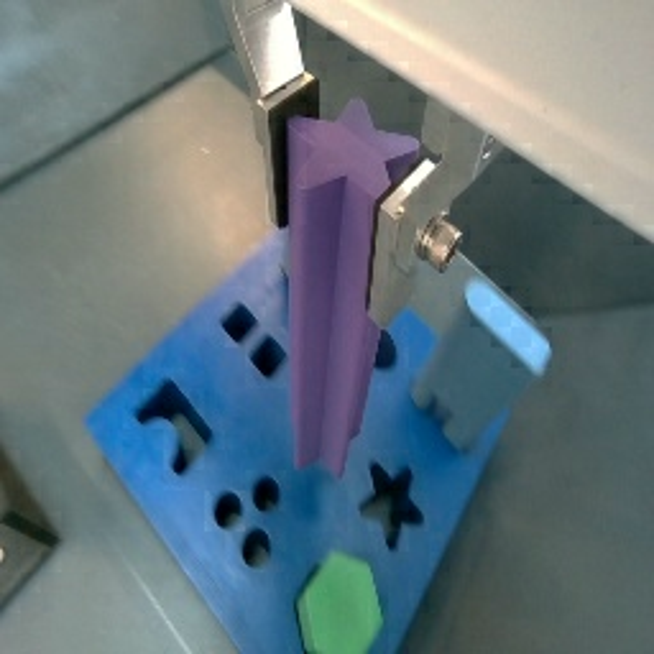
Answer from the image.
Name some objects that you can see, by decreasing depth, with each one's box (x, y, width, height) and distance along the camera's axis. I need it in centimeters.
1. blue board with holes: [87, 232, 419, 422], 32.2 cm
2. green hexagonal block: [296, 552, 87, 102], 20.4 cm

